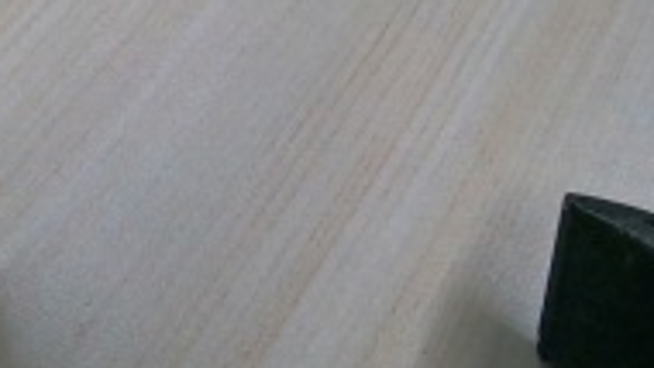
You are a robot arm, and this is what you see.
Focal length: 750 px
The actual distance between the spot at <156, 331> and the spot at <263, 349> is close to 1.5 centimetres.
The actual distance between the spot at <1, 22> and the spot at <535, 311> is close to 10.0 centimetres.
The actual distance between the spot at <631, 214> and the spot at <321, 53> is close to 6.1 centimetres.
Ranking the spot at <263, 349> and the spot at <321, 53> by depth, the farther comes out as the spot at <321, 53>.
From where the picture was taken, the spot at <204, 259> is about 11.2 centimetres away.
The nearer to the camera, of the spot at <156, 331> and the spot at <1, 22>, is the spot at <156, 331>.
